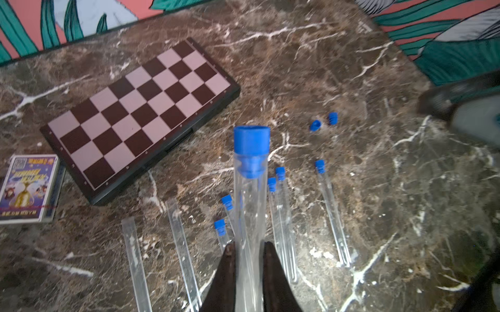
how far should the hand go to the side and up or down to be in front of the chessboard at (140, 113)
Measure in inches. Format: JSON Count right and down as positive. Answer: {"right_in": -7, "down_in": 0}
Looking down the gripper's axis, how far ahead of the tips is the chessboard (inches)? Format: JSON Answer: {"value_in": 9}
